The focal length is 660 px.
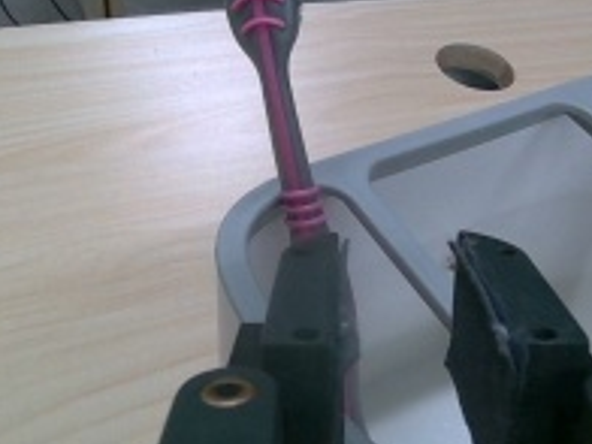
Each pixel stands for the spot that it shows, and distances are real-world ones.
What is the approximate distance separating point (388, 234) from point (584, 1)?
0.43m

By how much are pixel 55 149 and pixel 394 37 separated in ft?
0.70

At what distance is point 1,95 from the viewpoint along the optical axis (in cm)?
32.4

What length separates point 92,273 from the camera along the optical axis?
25.7 centimetres

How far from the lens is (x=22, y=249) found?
0.858 feet

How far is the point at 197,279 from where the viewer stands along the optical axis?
26.1 cm

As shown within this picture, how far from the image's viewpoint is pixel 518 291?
85 mm

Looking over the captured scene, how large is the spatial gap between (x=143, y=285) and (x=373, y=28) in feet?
0.78

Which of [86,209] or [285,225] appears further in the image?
[86,209]

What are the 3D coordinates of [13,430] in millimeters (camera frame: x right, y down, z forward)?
(-90, 67, 212)

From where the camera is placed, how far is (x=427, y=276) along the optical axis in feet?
0.36

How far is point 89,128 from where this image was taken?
0.32 meters

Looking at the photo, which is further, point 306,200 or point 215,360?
point 215,360

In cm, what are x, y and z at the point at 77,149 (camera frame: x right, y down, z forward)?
(-9.9, -3.3, 30.5)

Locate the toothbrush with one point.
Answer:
(279,80)

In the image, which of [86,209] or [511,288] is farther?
[86,209]

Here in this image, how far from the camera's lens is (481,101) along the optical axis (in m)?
0.37

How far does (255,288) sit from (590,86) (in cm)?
12.8
